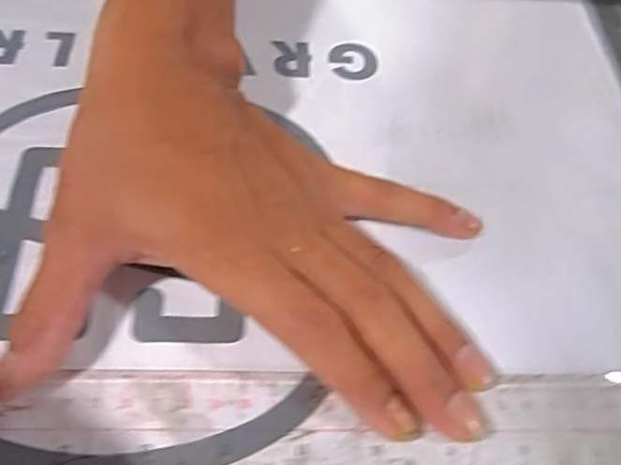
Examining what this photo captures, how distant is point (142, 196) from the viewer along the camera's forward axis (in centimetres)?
21.8

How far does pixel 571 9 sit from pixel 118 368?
0.313 metres

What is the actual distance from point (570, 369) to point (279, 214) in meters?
0.123

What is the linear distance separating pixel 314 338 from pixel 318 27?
200 mm

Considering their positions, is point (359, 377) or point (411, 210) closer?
point (359, 377)

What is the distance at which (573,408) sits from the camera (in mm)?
225

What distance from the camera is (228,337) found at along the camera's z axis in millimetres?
236

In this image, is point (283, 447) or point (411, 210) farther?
point (411, 210)

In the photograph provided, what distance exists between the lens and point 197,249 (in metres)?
0.215

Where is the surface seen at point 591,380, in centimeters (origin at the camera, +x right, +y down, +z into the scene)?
(10.3, 5.5, 23.3)

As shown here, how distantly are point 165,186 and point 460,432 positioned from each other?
0.427 ft

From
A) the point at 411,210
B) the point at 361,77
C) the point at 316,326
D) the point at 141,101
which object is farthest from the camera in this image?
the point at 361,77

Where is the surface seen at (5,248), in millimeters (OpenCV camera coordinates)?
(-120, 7, 249)

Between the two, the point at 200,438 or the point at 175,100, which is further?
the point at 175,100

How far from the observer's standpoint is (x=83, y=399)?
0.215 metres

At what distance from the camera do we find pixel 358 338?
0.213 m

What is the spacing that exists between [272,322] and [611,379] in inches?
5.09

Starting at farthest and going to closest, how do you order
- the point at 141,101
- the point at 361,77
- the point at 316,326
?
the point at 361,77 → the point at 141,101 → the point at 316,326

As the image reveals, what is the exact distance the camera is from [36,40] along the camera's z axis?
1.057 ft

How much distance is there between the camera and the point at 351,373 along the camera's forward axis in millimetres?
211

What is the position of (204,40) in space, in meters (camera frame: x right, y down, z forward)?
(-0.042, -0.076, 0.257)

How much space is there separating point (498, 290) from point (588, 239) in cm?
5.0

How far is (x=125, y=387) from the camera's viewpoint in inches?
8.60
